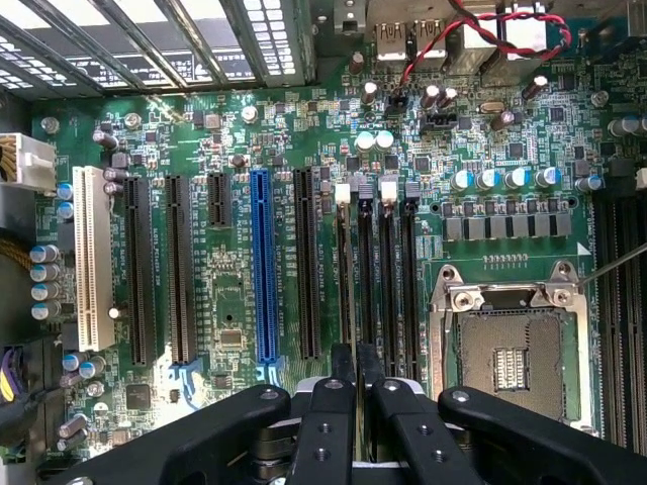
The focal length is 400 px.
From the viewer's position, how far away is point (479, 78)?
193 millimetres

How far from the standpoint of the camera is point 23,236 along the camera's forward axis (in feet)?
0.63

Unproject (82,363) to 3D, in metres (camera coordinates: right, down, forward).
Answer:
(-0.116, 0.056, 0.190)

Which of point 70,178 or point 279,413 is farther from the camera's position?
point 70,178

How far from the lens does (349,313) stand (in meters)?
0.19

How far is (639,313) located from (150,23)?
0.28 metres

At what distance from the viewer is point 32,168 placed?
0.18 metres

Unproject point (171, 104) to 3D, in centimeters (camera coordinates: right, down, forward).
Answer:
(-7.6, -7.1, 19.7)

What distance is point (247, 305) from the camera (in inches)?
7.73

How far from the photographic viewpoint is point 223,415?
0.09 metres

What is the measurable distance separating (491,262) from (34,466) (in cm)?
24.3

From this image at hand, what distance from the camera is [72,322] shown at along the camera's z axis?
0.20 m

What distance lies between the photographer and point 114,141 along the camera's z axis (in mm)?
195

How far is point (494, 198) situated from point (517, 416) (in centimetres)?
12.5

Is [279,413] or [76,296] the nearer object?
[279,413]

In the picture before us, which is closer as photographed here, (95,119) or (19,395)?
(19,395)

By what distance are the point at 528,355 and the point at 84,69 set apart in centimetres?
24.2

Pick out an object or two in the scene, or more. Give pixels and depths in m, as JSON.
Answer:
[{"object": "open processor socket", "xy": [515, 353], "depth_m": 0.190}]
